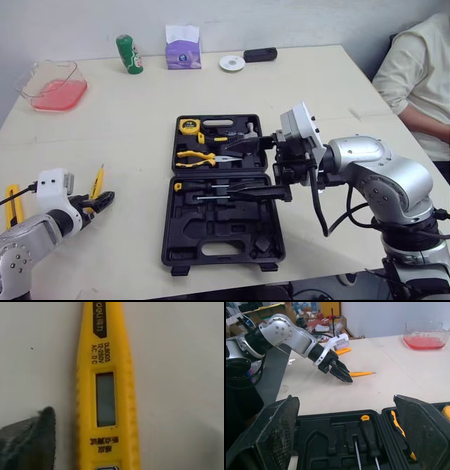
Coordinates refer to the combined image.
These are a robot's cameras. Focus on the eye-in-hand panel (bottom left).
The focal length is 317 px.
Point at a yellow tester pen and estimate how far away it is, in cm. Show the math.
Pixel: (107, 462)
Edge pixels: (76, 393), (135, 391)
Apparent size = √((135 − 76)² + (393 − 391)²) = 59 px
Real size ≈ 1.8 cm
Depth = focal length × real size / apparent size = 317 × 1.8 / 59 = 9.7 cm
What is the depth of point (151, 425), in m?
0.100
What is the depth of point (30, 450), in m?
0.073
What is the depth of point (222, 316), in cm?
11.3
